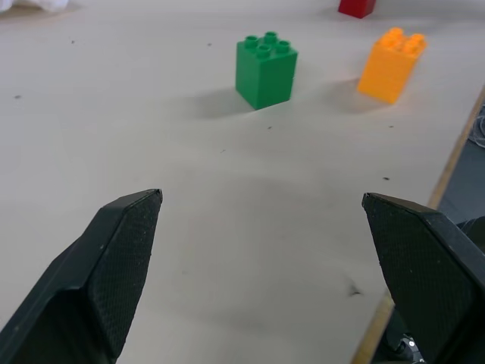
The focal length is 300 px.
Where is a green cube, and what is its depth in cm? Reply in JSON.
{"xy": [264, 70], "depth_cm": 20.2}
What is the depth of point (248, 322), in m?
0.112
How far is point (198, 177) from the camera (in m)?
0.169
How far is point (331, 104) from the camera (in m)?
0.222
